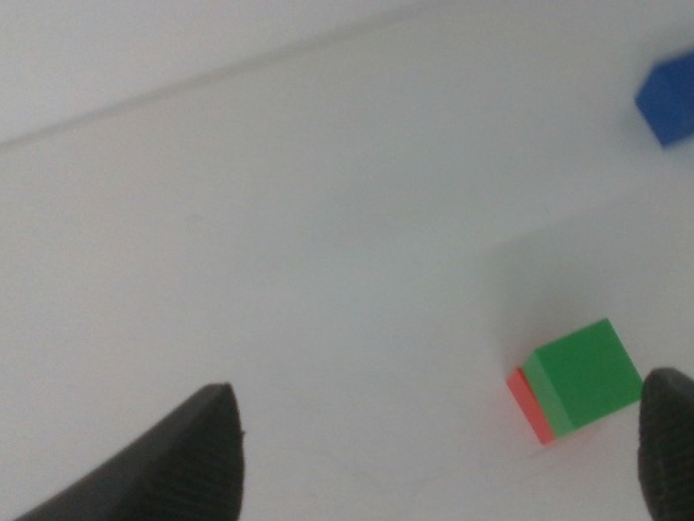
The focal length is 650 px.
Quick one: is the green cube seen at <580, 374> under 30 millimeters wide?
Nope.
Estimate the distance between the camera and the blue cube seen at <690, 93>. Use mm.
492 millimeters.
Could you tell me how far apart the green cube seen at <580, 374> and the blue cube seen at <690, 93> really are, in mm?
252 millimeters.
